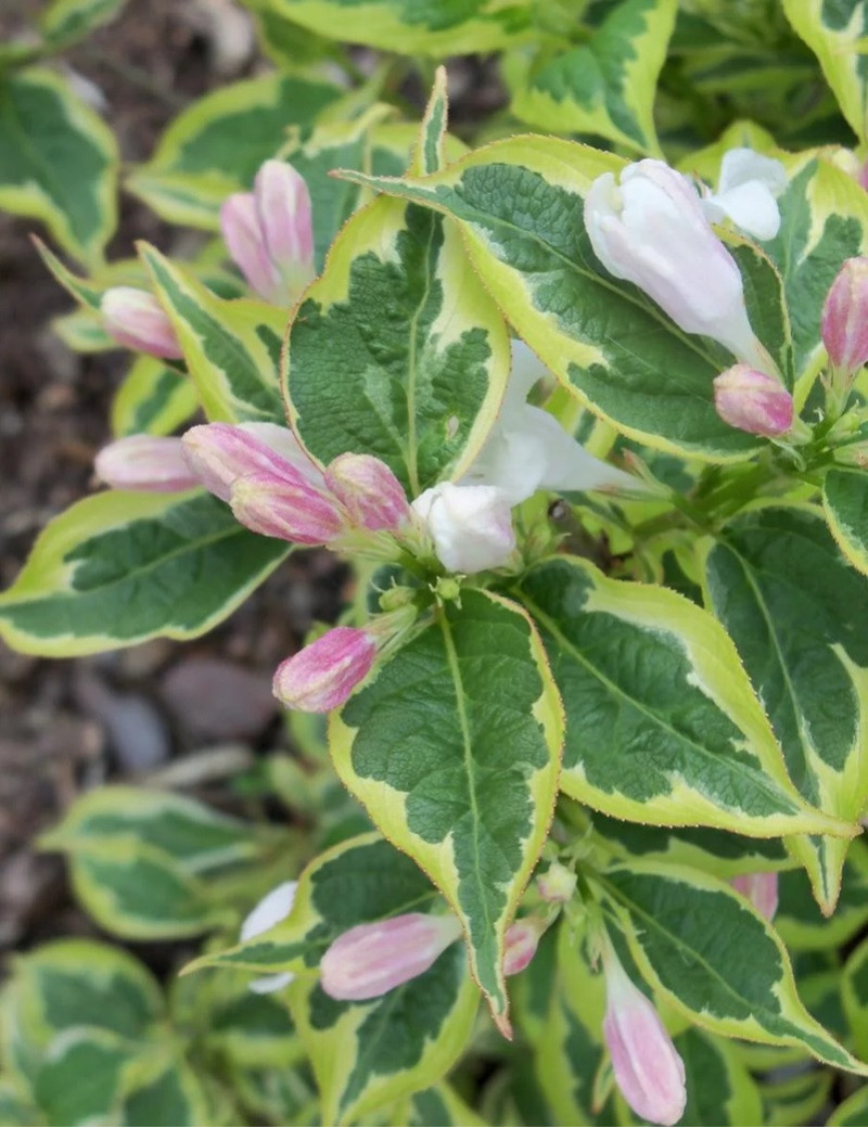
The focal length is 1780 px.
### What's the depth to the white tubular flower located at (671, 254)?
The z-distance from the camera to the white tubular flower located at (671, 254) is 0.258 meters.

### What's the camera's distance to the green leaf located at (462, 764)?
The green leaf located at (462, 764) sits 0.269 meters from the camera.

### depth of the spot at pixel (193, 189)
Along the camera's viewing axis, the spot at pixel (193, 189) is 0.444 meters out.

